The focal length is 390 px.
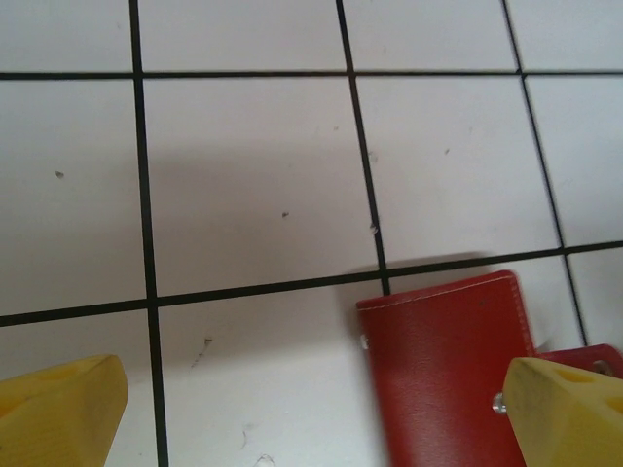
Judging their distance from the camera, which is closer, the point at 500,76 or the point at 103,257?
the point at 103,257

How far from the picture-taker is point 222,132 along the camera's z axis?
172 millimetres

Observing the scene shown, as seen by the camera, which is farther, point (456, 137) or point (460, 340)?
point (456, 137)

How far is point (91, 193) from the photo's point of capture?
0.515 feet

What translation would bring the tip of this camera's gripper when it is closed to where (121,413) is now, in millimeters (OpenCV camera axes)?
(-48, 10, 0)

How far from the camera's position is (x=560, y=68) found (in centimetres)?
21.8

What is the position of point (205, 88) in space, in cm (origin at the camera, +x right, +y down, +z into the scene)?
(-4.7, -6.7, 17.5)

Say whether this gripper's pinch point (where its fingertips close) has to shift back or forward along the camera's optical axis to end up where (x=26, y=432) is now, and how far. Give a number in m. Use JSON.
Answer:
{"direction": "back", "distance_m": 0.030}

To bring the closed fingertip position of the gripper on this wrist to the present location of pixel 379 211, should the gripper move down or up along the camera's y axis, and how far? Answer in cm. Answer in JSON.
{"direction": "up", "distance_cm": 4.5}

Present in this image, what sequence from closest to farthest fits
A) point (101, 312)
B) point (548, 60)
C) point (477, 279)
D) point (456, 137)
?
point (101, 312)
point (477, 279)
point (456, 137)
point (548, 60)

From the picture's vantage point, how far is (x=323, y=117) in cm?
18.4

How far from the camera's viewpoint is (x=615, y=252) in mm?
202

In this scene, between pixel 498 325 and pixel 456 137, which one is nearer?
pixel 498 325

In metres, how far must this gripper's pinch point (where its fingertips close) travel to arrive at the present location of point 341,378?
0.075

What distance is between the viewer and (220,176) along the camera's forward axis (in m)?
0.169

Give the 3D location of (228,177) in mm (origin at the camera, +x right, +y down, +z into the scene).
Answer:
(-36, -26, 169)

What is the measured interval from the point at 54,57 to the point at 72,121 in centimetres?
3.0

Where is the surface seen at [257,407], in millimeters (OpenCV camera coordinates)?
(-21, 69, 154)

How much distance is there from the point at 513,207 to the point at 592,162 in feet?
0.198

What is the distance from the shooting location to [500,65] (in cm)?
21.0

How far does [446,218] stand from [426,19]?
11.0 cm

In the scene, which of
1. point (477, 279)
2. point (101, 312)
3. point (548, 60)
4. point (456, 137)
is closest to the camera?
point (101, 312)

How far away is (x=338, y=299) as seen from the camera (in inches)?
6.65

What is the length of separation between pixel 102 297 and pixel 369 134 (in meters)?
0.137

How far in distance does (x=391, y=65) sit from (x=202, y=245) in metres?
0.131

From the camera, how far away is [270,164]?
6.85 inches

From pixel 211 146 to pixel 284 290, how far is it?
0.233 feet
